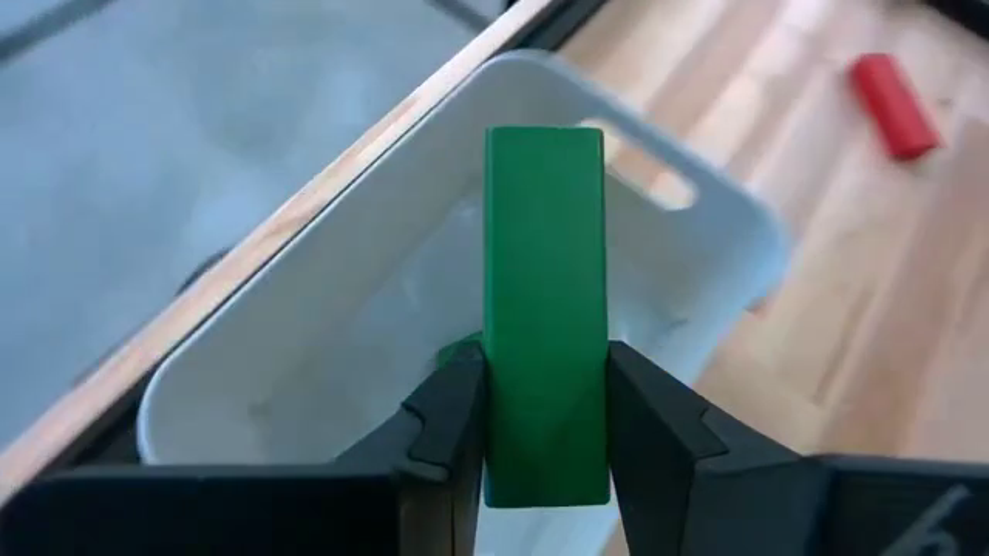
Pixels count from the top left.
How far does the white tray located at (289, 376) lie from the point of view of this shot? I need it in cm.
20.9 centimeters
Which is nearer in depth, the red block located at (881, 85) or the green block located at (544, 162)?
The green block
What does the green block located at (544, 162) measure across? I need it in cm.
2.2 centimeters
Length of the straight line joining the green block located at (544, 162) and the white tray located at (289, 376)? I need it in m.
0.163 meters
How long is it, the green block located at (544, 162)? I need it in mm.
69 millimeters
